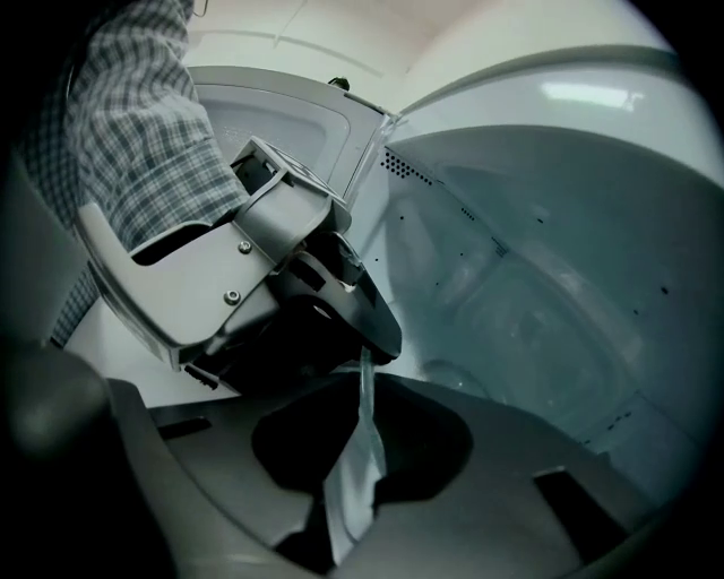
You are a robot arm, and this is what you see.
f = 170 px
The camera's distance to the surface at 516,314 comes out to 20 centimeters.
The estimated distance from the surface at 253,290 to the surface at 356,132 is 16 centimeters.
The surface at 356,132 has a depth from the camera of 13 centimeters.
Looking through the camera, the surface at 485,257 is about 25 centimeters away.
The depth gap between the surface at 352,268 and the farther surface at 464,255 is 12 centimeters.
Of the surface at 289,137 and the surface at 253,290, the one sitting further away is the surface at 289,137.
